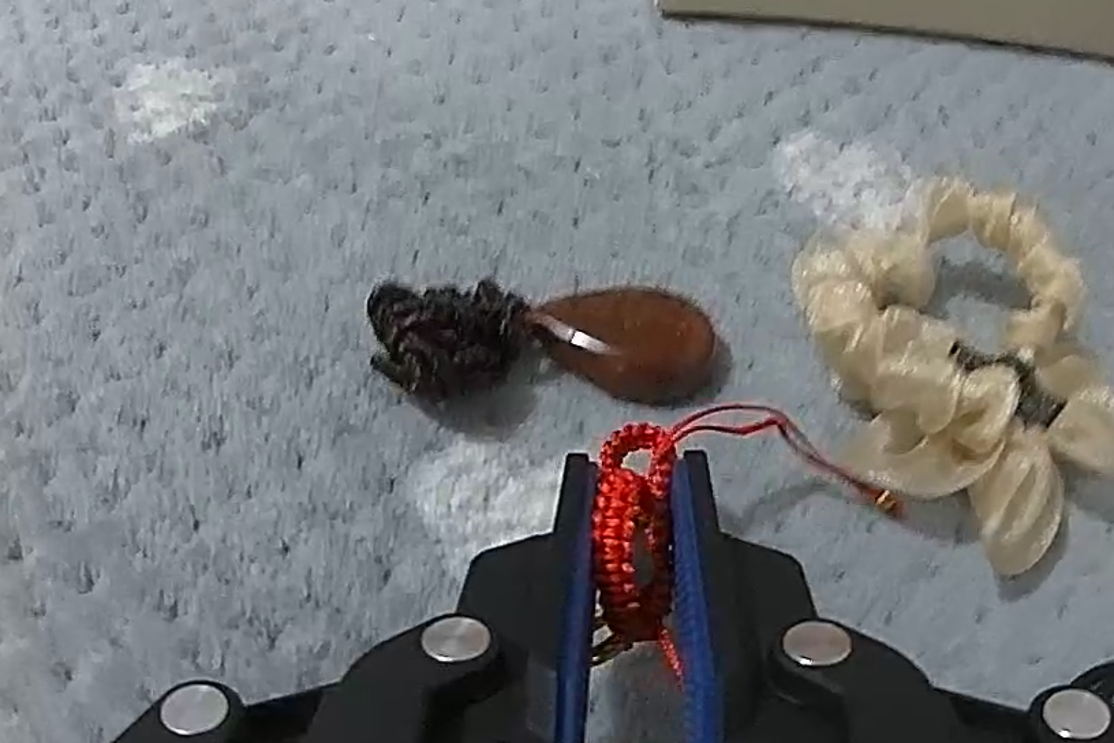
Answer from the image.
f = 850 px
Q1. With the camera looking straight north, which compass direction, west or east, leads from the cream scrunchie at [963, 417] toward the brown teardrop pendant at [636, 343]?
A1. West.

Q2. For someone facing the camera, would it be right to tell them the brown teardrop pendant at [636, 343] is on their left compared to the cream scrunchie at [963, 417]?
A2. No.

